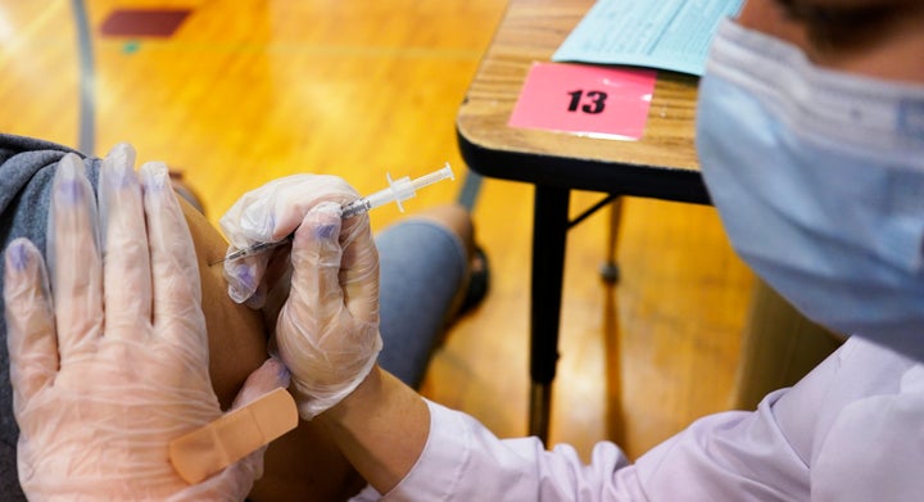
(1) how far away is the syringe located at (361, 206) from the camera in this shot
Solution: Approximately 59.6 cm.
(2) Verify: the adhesive bandage located at (232, 435) has smaller depth from the camera than the surface at (922, 157). Return a boolean.
Solution: false
(3) distance from camera to the latex glove located at (331, 308)?
Solution: The latex glove located at (331, 308) sits about 60.0 cm away.
(4) What's the camera's distance to the surface at (122, 280)?
Solution: Estimated at 54.0 cm.
(5) What's the distance to the surface at (55, 259) from the camera position?
Solution: 53.3 cm.
(6) The surface at (55, 259) is how far from the latex glove located at (331, 308)?
Solution: ~14.4 cm
(7) How far away does the surface at (395, 276) sit from the point where this was shot?
Solution: It's about 80.7 cm away.
